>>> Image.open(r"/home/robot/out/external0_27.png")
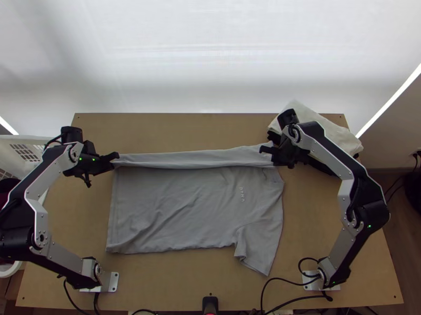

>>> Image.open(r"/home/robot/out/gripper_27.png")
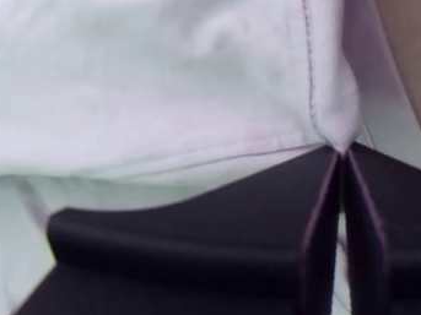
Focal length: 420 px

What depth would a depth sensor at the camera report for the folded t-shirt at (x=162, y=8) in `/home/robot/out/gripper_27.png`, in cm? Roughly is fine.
~12 centimetres
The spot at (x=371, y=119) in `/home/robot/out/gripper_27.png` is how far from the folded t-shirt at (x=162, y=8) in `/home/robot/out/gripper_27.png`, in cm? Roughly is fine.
~9 centimetres
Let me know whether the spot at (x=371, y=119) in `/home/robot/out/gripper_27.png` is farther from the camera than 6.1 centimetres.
Yes
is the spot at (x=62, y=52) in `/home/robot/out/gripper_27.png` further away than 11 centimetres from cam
Yes
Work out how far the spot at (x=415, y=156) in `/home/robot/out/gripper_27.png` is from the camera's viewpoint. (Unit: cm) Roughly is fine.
~15 centimetres
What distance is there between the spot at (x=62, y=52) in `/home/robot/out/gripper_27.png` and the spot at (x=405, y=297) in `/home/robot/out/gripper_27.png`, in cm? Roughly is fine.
~15 centimetres
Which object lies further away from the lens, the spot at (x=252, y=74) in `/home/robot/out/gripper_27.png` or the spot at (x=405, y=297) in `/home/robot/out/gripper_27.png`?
The spot at (x=252, y=74) in `/home/robot/out/gripper_27.png`
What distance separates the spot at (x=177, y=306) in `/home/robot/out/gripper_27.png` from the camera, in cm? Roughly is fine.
~4 centimetres
